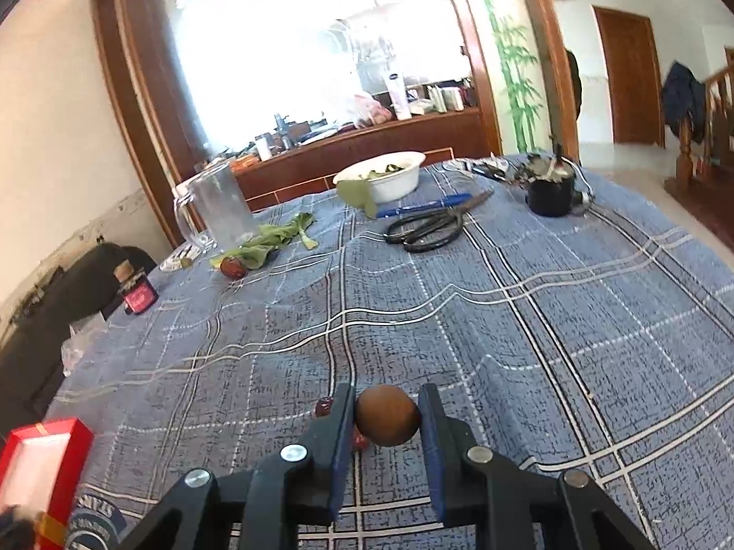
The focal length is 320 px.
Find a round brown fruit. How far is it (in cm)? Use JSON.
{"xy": [388, 415], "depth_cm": 10.7}
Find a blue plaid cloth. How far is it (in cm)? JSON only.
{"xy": [570, 336], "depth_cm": 19.2}
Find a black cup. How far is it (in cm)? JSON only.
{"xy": [550, 190], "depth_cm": 29.9}
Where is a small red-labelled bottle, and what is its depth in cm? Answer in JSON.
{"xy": [138, 291], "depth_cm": 42.1}
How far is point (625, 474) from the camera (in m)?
0.11
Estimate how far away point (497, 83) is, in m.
0.78
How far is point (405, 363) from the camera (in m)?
0.21
